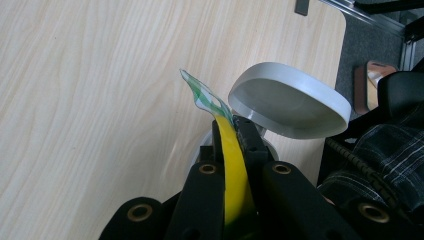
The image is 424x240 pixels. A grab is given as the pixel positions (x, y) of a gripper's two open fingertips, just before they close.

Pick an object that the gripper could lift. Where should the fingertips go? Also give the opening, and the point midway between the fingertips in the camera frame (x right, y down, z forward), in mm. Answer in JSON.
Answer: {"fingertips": [[232, 66], [336, 138]], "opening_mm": 90, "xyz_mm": [51, -12, 149]}

